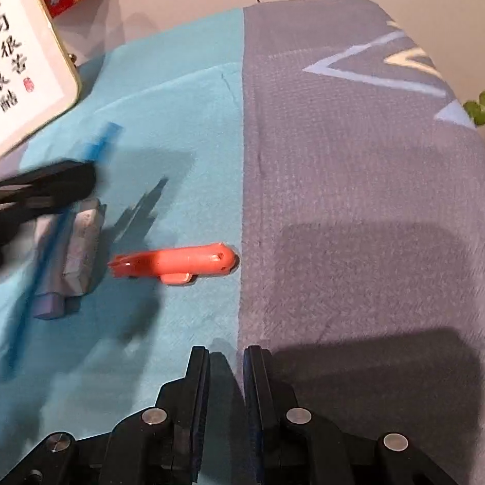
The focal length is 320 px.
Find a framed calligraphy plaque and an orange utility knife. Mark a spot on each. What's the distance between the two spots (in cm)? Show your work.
Framed calligraphy plaque: pixel (5, 61), depth ~ 24.3 cm
Orange utility knife: pixel (175, 262), depth ~ 15.0 cm
Offset in the image plane ~ 34.5 cm
Depth offset = 24.3 - 15.0 = 9.3 cm
Straight-line distance = sqrt(offset in the image plane**2 + depth offset**2) = sqrt(34.5**2 + 9.3**2) = 35.7 cm
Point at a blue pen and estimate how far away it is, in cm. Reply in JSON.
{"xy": [46, 262], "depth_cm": 17.7}
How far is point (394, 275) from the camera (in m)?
0.124
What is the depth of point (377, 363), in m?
0.112
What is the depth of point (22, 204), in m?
0.089
